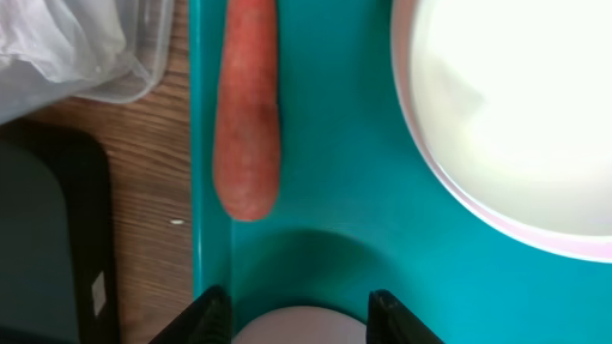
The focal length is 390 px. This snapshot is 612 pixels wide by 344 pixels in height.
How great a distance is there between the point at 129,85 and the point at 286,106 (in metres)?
0.072

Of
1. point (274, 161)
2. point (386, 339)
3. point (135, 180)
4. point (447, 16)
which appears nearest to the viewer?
point (386, 339)

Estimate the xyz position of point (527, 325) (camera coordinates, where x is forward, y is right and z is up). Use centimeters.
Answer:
(20.0, 11.3, -7.8)

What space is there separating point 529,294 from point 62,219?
22.3 centimetres

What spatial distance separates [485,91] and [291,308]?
14.6cm

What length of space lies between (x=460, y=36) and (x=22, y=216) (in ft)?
0.812

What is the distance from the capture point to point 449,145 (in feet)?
0.511

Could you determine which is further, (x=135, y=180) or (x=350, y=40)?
(x=135, y=180)

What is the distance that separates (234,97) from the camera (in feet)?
0.504

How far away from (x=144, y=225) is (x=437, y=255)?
15.7 centimetres

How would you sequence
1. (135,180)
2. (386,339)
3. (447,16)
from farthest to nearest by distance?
(135,180) → (447,16) → (386,339)

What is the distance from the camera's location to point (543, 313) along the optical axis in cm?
19.5

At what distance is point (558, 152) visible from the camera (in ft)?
0.515

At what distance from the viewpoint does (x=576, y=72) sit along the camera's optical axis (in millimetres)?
148

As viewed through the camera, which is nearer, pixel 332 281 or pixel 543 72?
pixel 543 72

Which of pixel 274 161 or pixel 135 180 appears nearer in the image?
pixel 274 161

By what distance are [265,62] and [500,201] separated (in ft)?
0.329

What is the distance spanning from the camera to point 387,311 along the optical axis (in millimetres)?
80

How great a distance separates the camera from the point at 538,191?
145 millimetres

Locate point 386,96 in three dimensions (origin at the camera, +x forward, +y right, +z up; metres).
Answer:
(0.168, 0.034, 0.032)

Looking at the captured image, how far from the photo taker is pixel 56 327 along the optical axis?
0.253 meters

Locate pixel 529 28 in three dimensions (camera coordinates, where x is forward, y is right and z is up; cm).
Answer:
(14.5, 8.4, 5.4)

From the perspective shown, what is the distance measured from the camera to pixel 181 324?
0.072 meters
